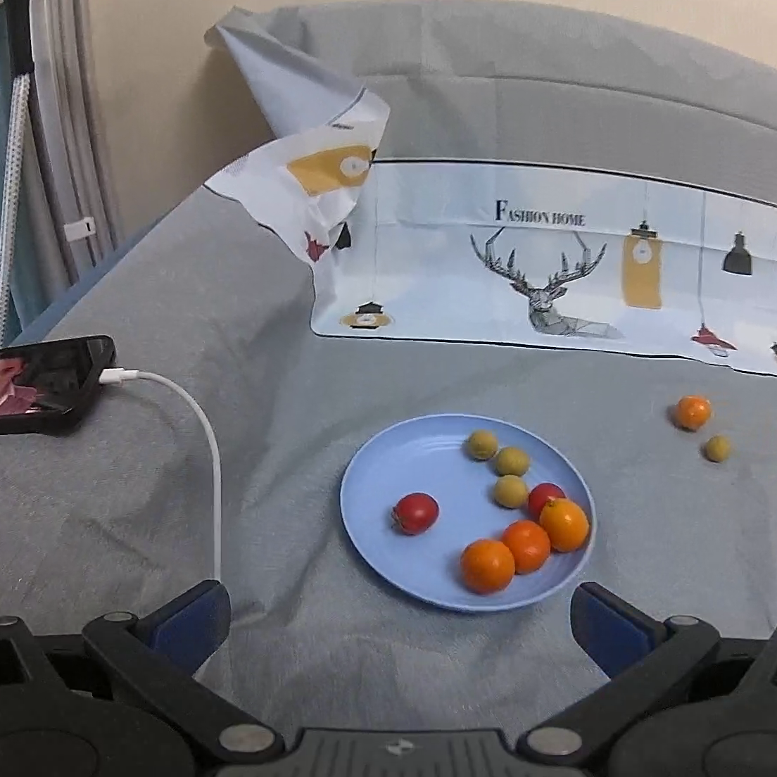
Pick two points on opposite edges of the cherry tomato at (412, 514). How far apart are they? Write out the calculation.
Physical size ≈ 3.3 cm
Endpoints: (397, 525), (434, 500)
Size in pixels = √((434 − 397)² + (525 − 500)²) = 45 px
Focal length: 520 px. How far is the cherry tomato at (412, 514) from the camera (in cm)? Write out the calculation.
Distance = focal length × physical size / size in pixels = 520 × 3.3 / 45 = 38.1 cm
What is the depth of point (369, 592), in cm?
34.3
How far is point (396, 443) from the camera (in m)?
0.441
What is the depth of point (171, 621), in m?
0.105
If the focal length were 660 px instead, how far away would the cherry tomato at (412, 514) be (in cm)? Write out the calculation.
Distance = focal length × physical size / size in pixels = 660 × 3.3 / 45 = 48.4 cm
